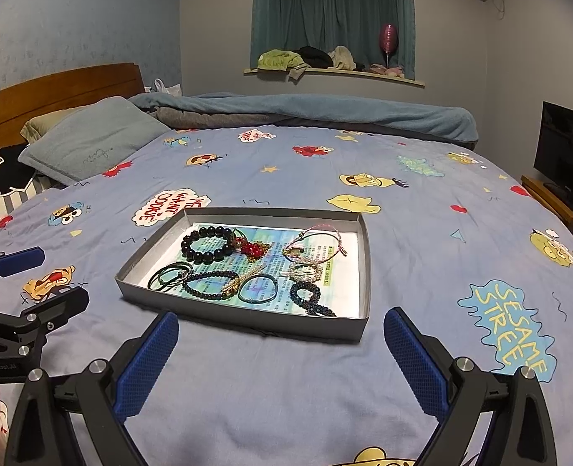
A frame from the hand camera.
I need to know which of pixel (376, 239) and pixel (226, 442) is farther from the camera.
Pixel (376, 239)
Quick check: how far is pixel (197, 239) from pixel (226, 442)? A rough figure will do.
30 cm
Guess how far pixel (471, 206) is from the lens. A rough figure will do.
45 cm
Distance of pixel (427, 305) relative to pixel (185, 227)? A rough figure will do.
38 cm
